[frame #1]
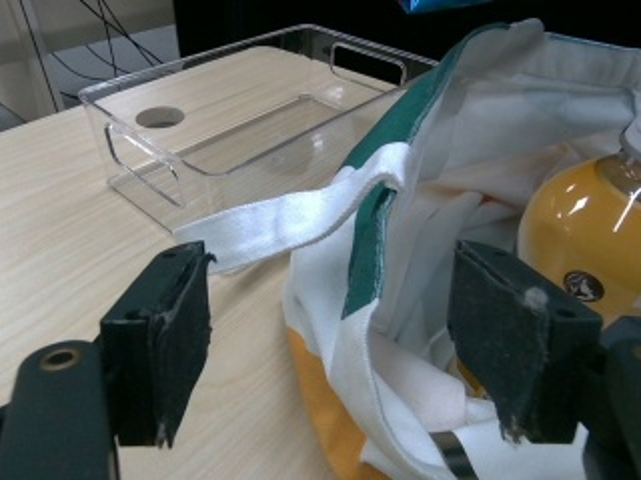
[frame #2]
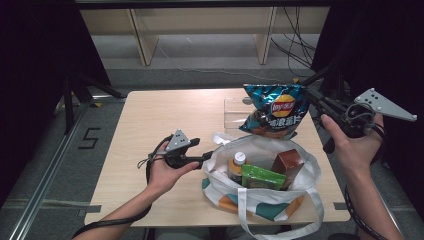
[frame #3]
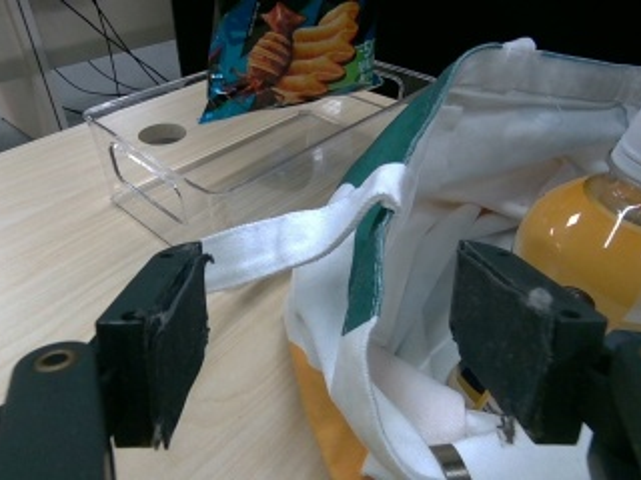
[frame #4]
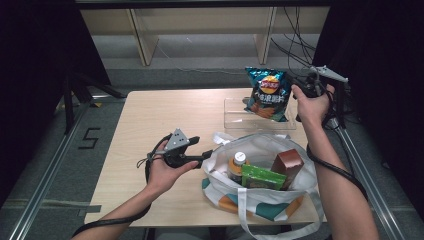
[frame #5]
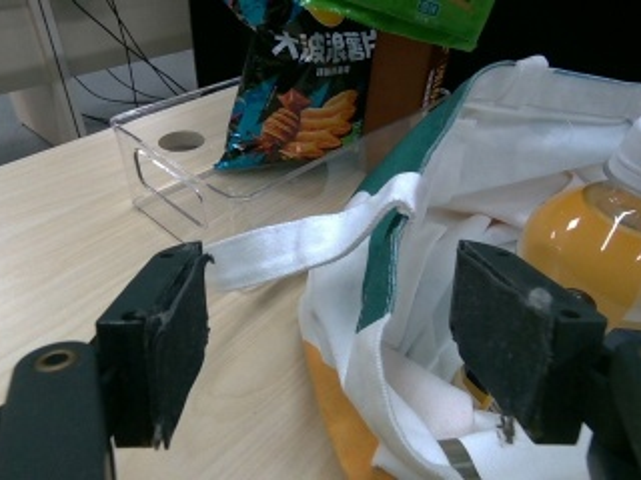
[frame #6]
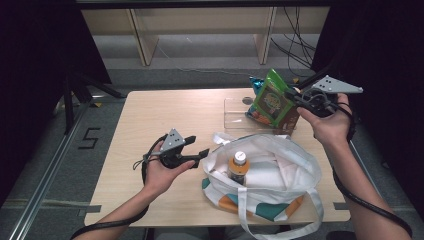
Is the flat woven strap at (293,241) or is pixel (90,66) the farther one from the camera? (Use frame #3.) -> Pixel (90,66)
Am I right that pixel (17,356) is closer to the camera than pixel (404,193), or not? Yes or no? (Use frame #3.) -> No
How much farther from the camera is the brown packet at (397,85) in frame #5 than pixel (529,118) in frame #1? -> 7.4cm
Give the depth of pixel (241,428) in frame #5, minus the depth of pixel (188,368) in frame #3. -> 13.9cm
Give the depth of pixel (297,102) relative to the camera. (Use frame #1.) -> Approximately 48.9cm
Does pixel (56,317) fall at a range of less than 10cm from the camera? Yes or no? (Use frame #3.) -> No
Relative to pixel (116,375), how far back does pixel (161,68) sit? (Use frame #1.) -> Approximately 29.7cm
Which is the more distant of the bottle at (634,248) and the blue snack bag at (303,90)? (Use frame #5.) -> The blue snack bag
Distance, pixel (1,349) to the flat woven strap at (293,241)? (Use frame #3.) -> Approximately 20.3cm
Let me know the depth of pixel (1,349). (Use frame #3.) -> Approximately 23.9cm
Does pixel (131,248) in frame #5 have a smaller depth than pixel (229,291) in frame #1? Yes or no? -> No
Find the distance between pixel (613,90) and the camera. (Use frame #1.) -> Approximately 30.1cm
